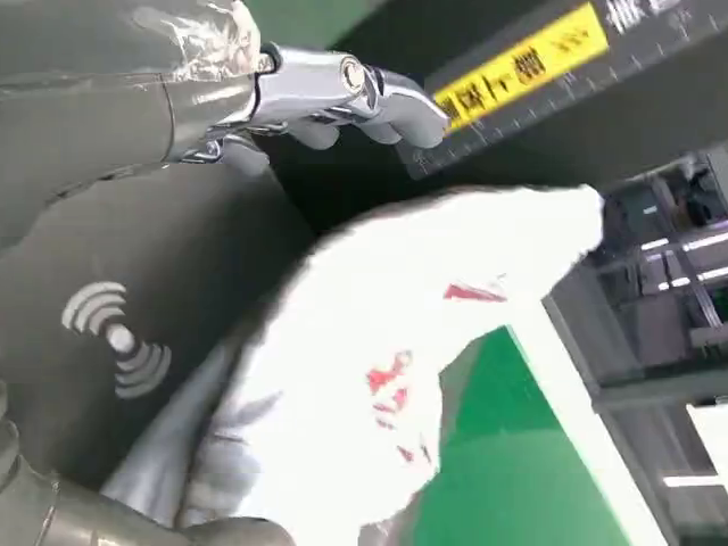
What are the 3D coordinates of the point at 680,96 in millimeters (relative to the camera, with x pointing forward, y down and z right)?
(226, -79, 141)

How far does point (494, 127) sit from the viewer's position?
0.263 metres

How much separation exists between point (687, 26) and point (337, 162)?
185mm

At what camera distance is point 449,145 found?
0.277 m

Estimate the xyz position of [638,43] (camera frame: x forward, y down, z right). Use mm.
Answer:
(223, -102, 121)

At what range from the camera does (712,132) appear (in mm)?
228

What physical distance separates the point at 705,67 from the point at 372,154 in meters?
0.164

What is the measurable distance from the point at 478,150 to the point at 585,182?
0.057m

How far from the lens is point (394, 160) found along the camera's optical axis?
29.5cm

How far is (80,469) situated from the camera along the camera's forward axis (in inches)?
7.34

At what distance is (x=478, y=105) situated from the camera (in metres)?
0.261

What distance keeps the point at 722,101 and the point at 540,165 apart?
0.256 feet

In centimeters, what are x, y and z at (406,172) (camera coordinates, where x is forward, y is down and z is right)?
(29.5, -6.0, 2.5)

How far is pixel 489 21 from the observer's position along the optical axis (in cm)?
24.1

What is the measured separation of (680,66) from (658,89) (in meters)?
0.012

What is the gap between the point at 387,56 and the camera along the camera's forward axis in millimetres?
268

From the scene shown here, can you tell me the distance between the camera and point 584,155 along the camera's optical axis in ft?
0.828
